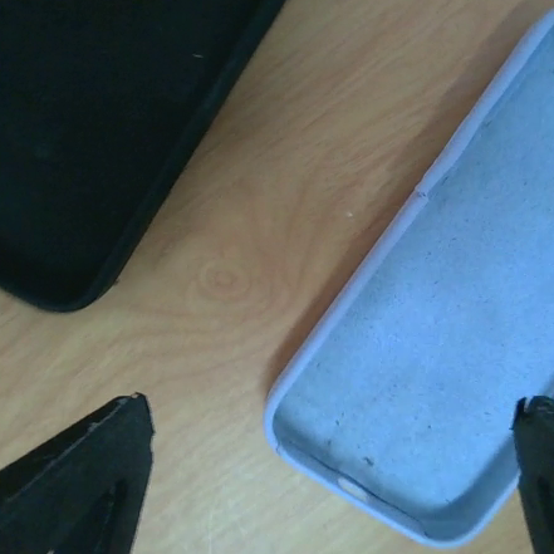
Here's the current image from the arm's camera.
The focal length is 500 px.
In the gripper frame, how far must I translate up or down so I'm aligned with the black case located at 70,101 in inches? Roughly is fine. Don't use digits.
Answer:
Two inches up
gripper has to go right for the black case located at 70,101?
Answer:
No
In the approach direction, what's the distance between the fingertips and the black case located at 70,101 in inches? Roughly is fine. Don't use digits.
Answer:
Two inches
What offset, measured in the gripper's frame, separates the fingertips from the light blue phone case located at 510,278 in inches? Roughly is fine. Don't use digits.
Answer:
Two inches to the right, zero inches up, two inches forward
